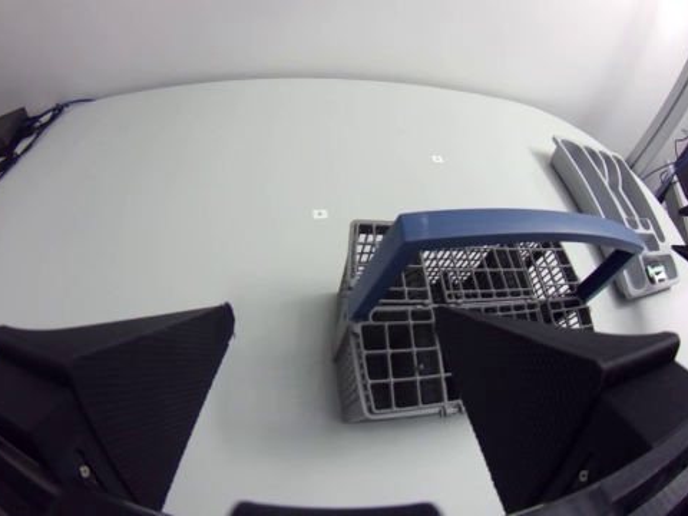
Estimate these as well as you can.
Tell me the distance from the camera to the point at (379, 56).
59.5 cm
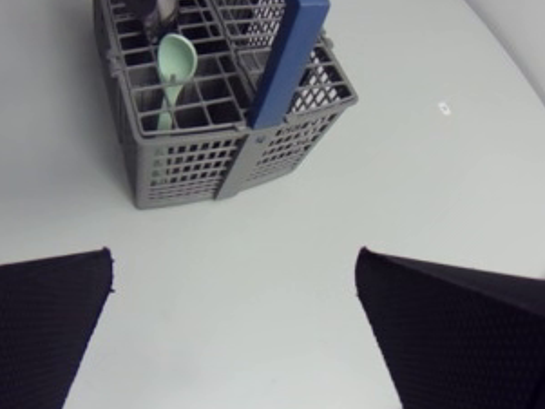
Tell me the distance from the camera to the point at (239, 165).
27.5 cm
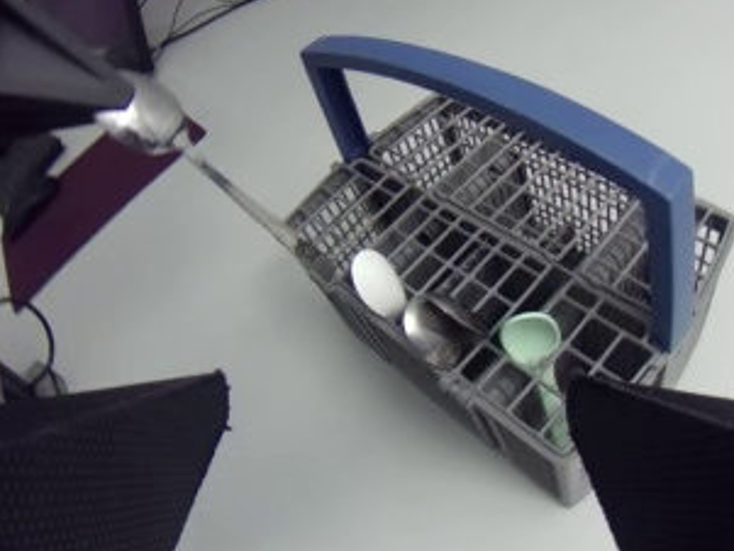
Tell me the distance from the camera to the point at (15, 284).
65.5 cm
